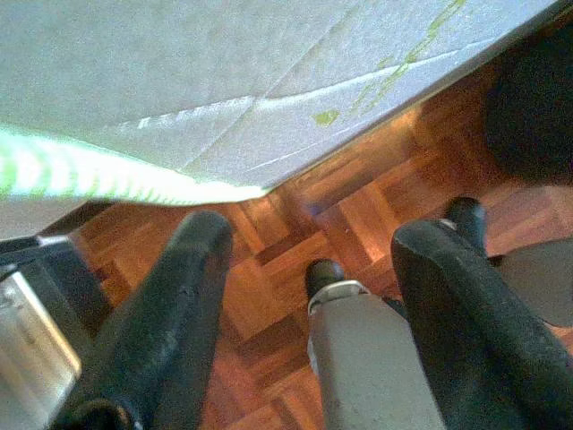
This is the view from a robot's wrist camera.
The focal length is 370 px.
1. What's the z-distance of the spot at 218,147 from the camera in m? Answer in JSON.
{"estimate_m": 0.195}
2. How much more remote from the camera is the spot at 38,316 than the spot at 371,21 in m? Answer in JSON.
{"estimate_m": 0.488}
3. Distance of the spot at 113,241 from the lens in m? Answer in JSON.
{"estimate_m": 0.655}
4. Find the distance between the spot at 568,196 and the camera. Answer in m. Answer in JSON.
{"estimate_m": 0.672}
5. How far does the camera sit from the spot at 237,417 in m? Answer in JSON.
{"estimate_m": 0.690}
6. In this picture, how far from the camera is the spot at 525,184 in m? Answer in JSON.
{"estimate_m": 0.665}
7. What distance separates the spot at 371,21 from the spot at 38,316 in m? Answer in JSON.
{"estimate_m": 0.716}
